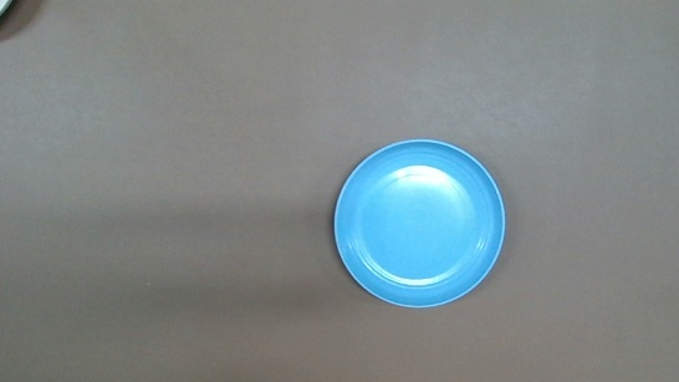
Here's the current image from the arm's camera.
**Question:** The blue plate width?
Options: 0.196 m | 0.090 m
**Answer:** 0.196 m

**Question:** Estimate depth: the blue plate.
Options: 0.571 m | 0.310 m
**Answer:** 0.571 m

